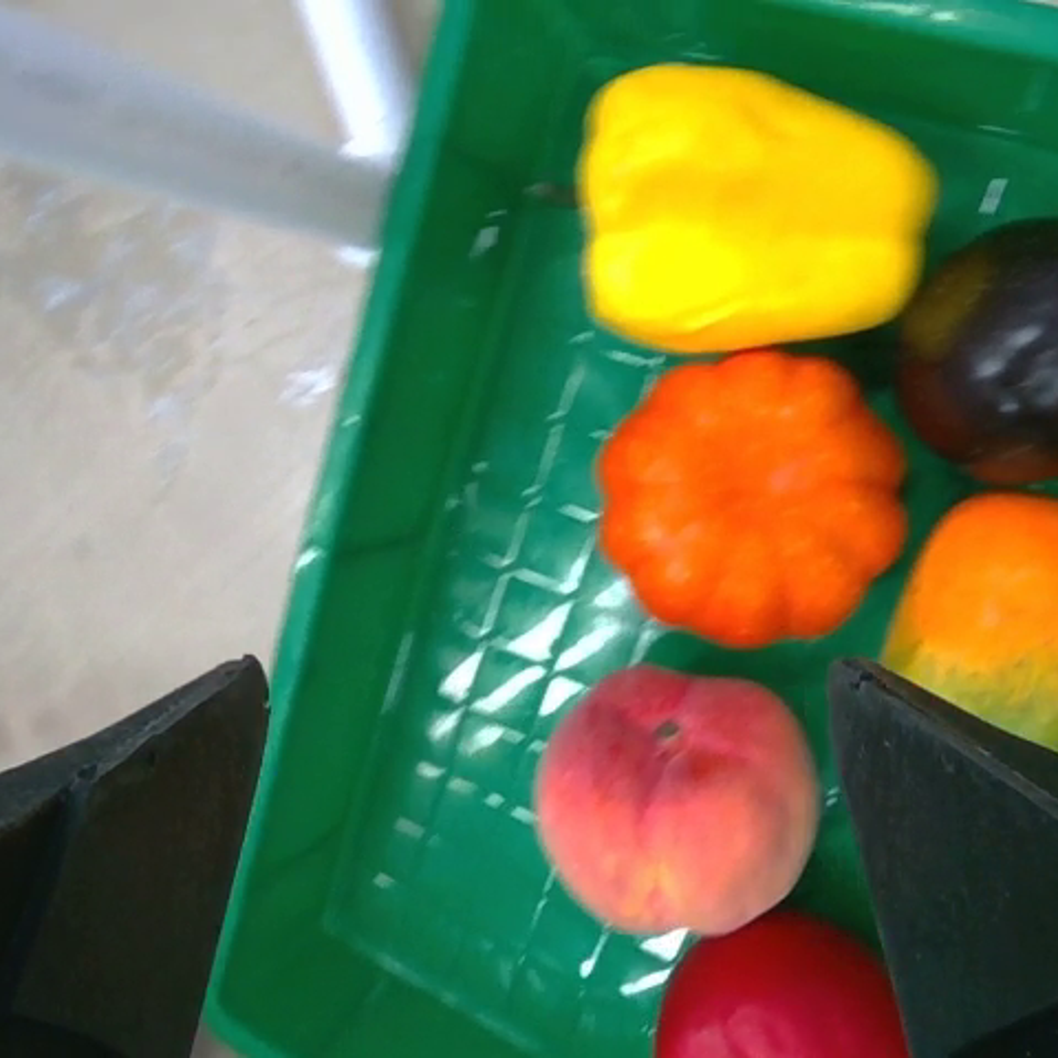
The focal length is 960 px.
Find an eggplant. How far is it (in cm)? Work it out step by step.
Position in the image: (1039, 364)
Opposite edges: (1043, 219), (1043, 479)
Span in the image = 479 - 219 = 260 px
Physical span ~ 6.0 cm
Distance from the camera = focal length * physical span / span in the image = 960 * 6.0 / 260 = 22.2 cm
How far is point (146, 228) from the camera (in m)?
0.375
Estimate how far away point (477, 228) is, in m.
0.288
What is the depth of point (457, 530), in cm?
33.7
